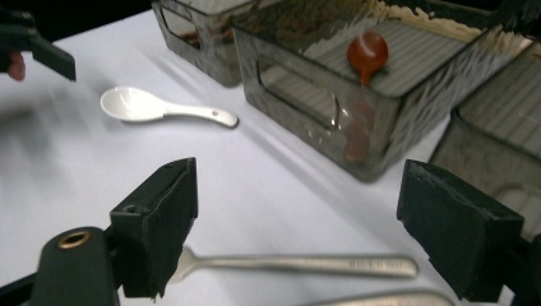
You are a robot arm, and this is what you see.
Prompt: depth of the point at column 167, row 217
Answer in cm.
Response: In this image, the depth of the point at column 167, row 217 is roughly 7.3 centimeters.

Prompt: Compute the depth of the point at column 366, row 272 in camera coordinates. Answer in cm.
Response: The distance from the camera to the point at column 366, row 272 is 15.4 centimeters.

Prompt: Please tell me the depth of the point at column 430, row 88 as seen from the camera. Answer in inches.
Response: The camera sees the point at column 430, row 88 at a depth of 6.3 inches.

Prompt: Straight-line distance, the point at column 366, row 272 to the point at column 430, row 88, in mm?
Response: The 3D distance between the point at column 366, row 272 and the point at column 430, row 88 comes to 112 millimeters.

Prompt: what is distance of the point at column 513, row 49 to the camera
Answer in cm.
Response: The point at column 513, row 49 sits 24.9 centimeters from the camera.

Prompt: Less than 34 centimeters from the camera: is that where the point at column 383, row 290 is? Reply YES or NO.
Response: YES

